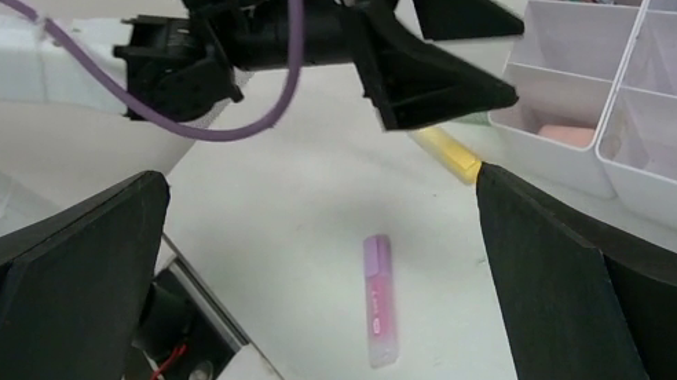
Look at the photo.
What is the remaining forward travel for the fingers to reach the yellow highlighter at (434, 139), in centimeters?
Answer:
24.8 cm.
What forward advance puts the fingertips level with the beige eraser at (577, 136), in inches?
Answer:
6.7 in.
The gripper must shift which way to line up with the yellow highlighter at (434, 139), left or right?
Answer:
Right.
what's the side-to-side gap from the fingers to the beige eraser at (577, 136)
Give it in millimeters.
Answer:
Right: 189 mm.
